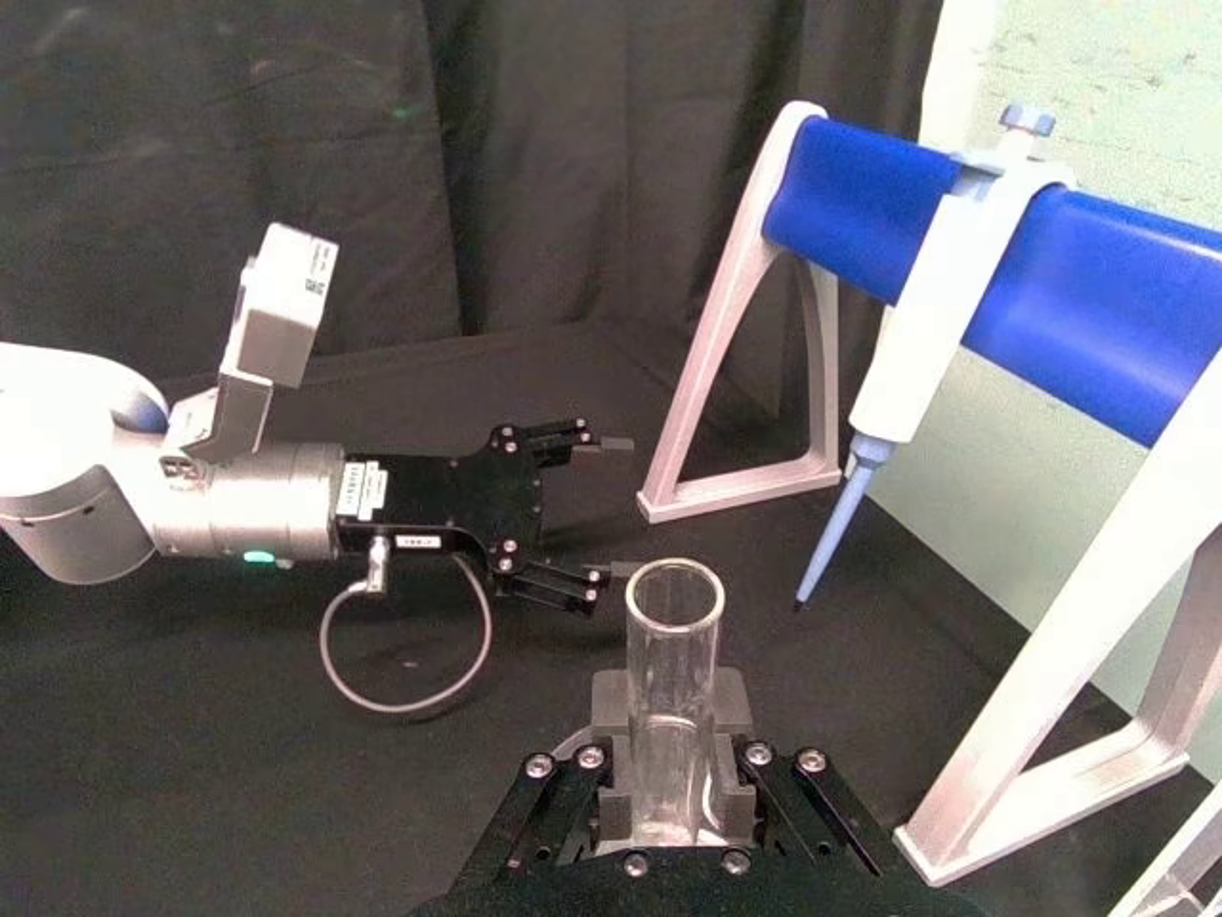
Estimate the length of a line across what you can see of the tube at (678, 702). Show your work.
Physical size ≈ 1.5 cm
Edge pixels: (629, 702), (711, 702)
Size in the image = 711 - 629 = 82 px
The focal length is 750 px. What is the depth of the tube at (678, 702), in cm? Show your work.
Distance from the camera = focal length × physical size / size in the image = 750 × 1.5 / 82 = 13.7 cm
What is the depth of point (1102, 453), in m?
0.701
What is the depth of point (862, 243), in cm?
37.6
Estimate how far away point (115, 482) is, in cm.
32.3
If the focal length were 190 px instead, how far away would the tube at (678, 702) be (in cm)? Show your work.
Distance from the camera = focal length × physical size / size in the image = 190 × 1.5 / 82 = 3.5 cm
